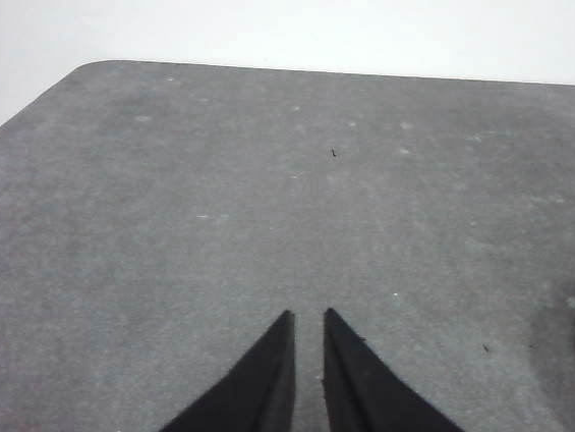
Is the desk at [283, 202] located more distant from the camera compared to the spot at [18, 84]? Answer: no
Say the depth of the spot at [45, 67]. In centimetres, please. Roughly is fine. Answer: 69 centimetres
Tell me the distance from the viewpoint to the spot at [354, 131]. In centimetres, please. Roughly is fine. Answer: 52 centimetres
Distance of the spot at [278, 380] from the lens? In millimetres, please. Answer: 91 millimetres
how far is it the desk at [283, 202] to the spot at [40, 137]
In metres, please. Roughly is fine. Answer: 0.27 metres
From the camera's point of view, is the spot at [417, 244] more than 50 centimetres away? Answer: no
